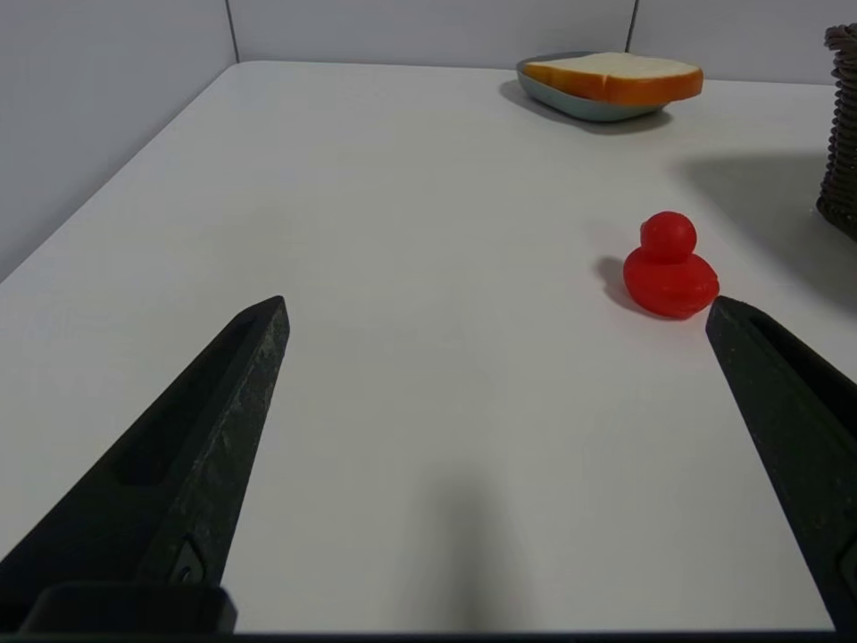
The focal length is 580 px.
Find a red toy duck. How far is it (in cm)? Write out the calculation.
Position in the image: (669, 266)
Opposite edges: (643, 223), (687, 318)
Apparent span = √((687 - 643)² + (318 - 223)²) = 105 px
Physical span ≈ 5.4 cm
Depth = focal length × physical span / apparent span = 580 × 5.4 / 105 = 29.8 cm
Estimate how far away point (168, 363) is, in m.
0.273
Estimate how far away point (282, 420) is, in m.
0.250
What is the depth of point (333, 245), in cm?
34.5
